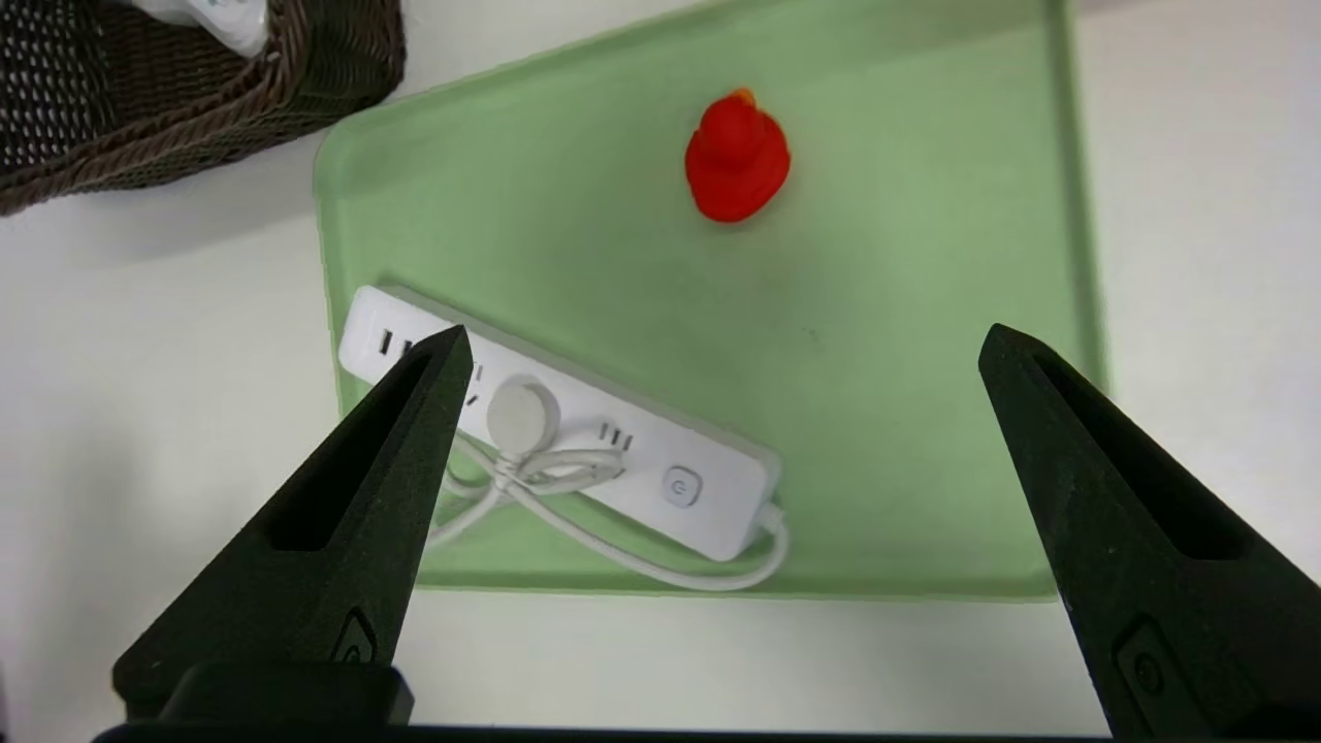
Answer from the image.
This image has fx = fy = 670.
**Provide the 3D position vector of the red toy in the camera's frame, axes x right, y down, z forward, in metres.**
(0.029, -0.088, 0.274)

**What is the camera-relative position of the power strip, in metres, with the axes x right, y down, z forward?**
(0.012, 0.047, 0.286)

